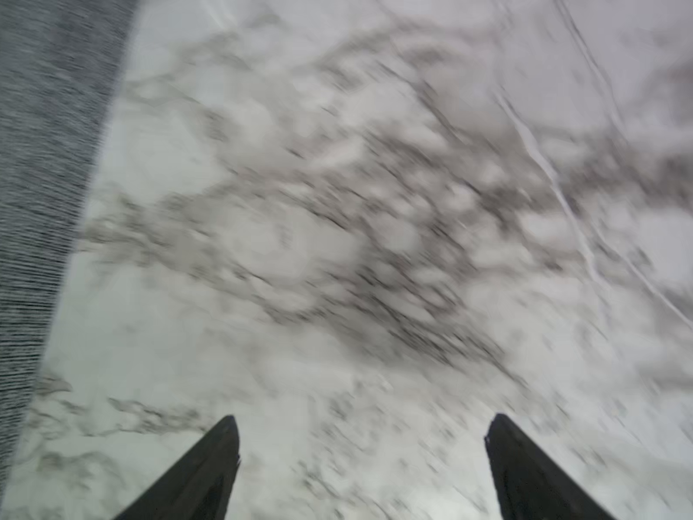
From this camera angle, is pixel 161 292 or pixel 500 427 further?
pixel 161 292

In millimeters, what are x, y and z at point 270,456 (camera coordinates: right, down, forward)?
(-48, 118, 185)

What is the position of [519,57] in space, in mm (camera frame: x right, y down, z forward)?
(116, -127, 193)

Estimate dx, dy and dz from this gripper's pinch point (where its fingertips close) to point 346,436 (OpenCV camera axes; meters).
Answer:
(-0.003, 0.047, 0.081)

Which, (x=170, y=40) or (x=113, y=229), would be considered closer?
(x=113, y=229)

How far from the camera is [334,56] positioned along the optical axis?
236 mm

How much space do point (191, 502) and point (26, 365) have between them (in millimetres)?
301

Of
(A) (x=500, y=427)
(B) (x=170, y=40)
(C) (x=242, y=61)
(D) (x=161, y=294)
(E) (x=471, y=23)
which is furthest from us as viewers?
(B) (x=170, y=40)

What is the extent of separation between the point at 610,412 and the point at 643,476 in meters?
0.03

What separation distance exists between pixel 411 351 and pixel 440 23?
0.22m

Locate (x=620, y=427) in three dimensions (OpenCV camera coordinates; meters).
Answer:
(0.138, 0.079, 0.138)

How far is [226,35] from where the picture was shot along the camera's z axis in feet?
0.90

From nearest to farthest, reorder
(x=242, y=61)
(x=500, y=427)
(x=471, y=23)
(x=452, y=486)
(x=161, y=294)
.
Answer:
(x=500, y=427), (x=452, y=486), (x=471, y=23), (x=161, y=294), (x=242, y=61)

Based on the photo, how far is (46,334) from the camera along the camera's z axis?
0.26 metres

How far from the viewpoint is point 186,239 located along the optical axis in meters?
0.24

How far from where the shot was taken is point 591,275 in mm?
155

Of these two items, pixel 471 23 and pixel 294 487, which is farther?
pixel 471 23

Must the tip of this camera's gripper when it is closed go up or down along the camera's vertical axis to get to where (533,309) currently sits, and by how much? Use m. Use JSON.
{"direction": "up", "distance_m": 0.027}

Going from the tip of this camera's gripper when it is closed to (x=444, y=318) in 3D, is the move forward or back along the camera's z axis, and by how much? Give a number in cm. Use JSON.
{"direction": "forward", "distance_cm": 7.9}

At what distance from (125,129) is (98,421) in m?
0.24

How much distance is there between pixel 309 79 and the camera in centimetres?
23.7

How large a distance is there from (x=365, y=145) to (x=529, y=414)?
0.19m

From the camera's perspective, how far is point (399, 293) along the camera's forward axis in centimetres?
18.3

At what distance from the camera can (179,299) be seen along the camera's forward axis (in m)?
0.23

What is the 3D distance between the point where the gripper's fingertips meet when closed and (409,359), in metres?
0.09

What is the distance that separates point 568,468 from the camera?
141 mm

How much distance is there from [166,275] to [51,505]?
17.8cm
